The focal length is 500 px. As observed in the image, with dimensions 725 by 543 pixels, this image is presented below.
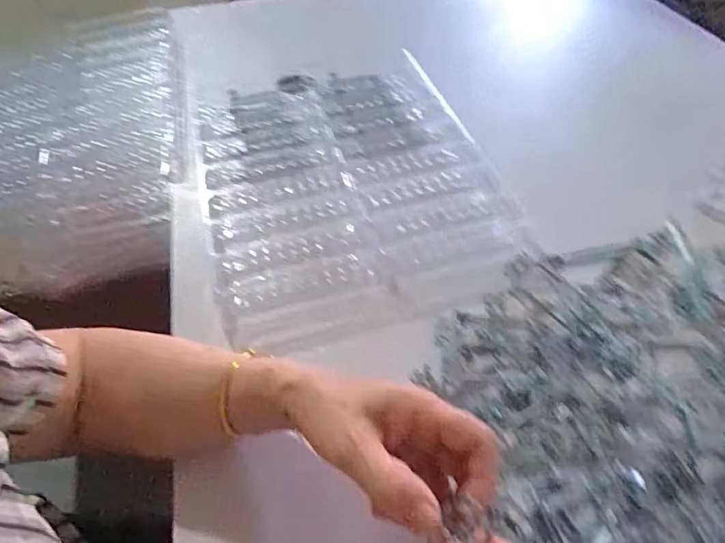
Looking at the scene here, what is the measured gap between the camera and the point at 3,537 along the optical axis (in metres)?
0.242

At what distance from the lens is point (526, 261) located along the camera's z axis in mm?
482

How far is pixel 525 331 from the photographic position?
1.510ft

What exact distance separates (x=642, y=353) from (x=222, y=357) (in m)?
0.358

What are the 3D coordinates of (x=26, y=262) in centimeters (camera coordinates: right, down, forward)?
(-46.8, -1.3, 69.3)

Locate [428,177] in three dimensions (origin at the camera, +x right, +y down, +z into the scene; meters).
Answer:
(0.079, -0.113, 0.594)

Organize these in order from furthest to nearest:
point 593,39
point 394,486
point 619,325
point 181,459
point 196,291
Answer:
point 593,39, point 196,291, point 619,325, point 181,459, point 394,486

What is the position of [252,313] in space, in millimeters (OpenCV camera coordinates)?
(-109, 42, 493)

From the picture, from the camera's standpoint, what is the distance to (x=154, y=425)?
37.6cm

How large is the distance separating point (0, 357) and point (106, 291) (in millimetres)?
449

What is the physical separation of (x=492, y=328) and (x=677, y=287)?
0.188m

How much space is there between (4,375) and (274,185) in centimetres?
36.0

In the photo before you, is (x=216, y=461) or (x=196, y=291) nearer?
(x=216, y=461)

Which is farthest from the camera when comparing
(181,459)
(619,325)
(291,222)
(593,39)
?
(593,39)

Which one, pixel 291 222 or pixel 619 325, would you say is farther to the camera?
pixel 291 222

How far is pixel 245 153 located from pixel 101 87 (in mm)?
316

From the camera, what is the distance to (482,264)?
509mm

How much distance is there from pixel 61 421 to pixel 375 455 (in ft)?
0.794

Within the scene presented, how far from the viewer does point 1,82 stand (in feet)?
2.476

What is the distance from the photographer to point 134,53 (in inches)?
31.10

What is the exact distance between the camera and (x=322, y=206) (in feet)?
1.862

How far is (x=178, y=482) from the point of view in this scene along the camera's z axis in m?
0.380

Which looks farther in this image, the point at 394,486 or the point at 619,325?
the point at 619,325
